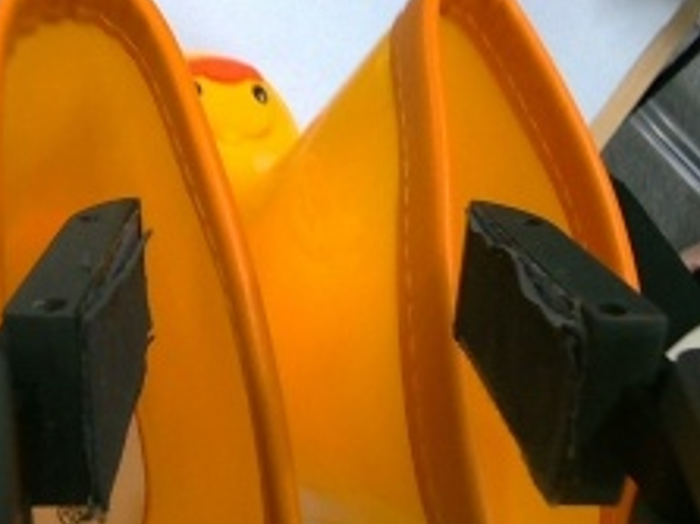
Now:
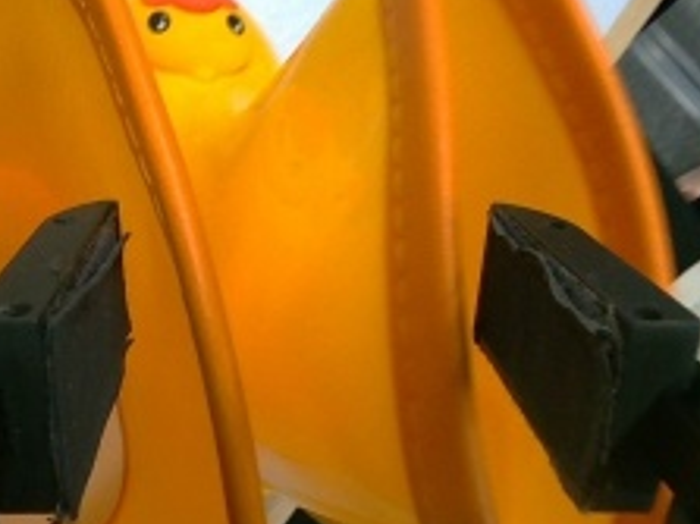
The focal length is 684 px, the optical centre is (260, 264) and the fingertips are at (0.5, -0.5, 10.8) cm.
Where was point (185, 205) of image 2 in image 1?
[234, 231]
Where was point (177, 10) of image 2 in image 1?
[208, 81]
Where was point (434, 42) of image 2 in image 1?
[438, 106]
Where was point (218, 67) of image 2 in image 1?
[243, 131]
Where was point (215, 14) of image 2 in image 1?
[241, 84]
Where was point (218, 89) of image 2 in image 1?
[243, 151]
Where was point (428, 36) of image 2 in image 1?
[433, 101]
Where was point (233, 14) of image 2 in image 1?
[258, 84]
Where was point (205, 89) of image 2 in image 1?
[232, 150]
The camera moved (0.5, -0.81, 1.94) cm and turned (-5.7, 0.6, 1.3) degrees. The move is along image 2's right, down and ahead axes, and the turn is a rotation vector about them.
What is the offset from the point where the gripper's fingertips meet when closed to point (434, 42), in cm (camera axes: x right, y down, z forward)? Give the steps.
In image 1: (438, 106)
Lens distortion: small, but the point shifts too little to triangulate reliably
Depth by eye ≈ 11.4 cm
Right of the camera = (x - centre x) × depth / focal length = (434 - 260) × 11.4 / 684 = 2.9 cm
Down from the camera = (y - centre y) × depth / focal length = (42 - 264) × 11.4 / 684 = -3.7 cm
Offset = (right, down, depth) - fingertips = (2.9, -3.7, 11.4) - (0.5, -0.5, 10.8) = (2.4, -3.2, 0.6) cm
Between the fingers? no
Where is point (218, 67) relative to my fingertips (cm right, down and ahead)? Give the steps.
In image 1: (243, 131)
Lens distortion: small, but the point shifts too little to triangulate reliably
Depth by eye ≈ 25.6 cm
Right of the camera = (x - centre x) × depth / focal length = (218 - 260) × 25.6 / 684 = -1.6 cm
Down from the camera = (y - centre y) × depth / focal length = (67 - 264) × 25.6 / 684 = -7.4 cm
Offset = (right, down, depth) - fingertips = (-1.6, -7.4, 25.6) - (0.5, -0.5, 10.8) = (-2.1, -6.9, 14.8) cm
Between the fingers? no
